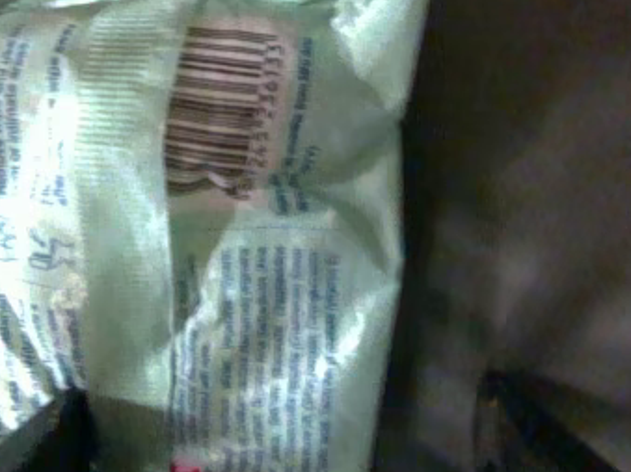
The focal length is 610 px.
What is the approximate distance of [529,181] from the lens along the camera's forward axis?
91 millimetres

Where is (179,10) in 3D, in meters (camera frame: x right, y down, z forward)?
(-0.017, -0.029, 0.074)

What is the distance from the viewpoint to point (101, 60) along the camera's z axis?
0.246 feet

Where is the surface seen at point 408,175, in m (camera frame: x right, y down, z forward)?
(0.014, -0.009, 0.094)

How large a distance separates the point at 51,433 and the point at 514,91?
0.259ft

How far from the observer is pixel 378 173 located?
8.0cm

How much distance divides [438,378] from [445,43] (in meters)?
0.052

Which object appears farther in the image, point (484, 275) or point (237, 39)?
point (484, 275)

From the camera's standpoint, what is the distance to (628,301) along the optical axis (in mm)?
91

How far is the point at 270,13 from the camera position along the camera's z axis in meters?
0.074

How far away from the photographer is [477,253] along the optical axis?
94 millimetres

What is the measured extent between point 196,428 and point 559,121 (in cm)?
6.6

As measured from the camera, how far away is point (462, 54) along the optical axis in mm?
90

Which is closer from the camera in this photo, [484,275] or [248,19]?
[248,19]

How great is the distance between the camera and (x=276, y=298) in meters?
0.077

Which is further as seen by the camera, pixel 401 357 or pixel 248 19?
pixel 401 357

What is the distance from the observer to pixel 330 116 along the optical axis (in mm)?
76

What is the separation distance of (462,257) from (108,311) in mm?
52

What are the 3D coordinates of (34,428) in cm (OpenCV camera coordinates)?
(-3.6, 2.5, 7.6)
